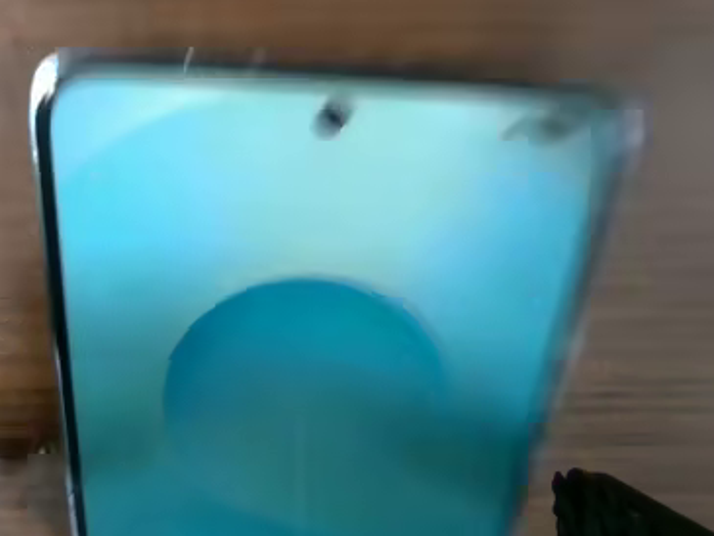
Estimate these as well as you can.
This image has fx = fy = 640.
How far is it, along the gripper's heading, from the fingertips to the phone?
0.2 inches

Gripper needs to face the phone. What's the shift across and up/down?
right by 0.3 inches / up by 1.6 inches

